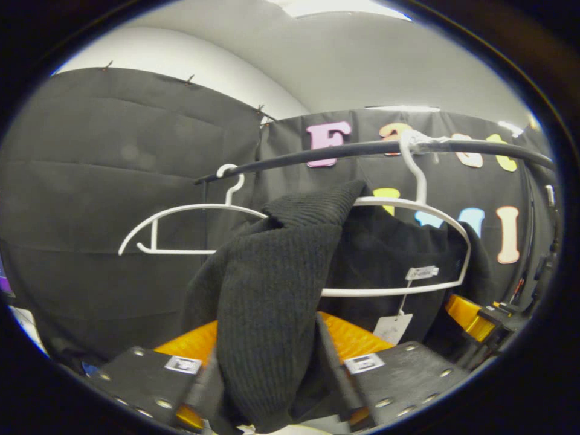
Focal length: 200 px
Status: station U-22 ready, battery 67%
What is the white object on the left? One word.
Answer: Hanger
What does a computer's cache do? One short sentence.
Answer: It keeps frequently used data close by so it can be accessed faster.
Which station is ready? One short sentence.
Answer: Station U-22 is ready.
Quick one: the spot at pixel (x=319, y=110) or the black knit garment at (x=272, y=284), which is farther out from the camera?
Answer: The spot at pixel (x=319, y=110)
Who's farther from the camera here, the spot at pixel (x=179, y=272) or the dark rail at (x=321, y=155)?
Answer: The spot at pixel (x=179, y=272)
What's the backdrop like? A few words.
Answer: Dark fabric panels with colorful letters
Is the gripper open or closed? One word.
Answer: Open
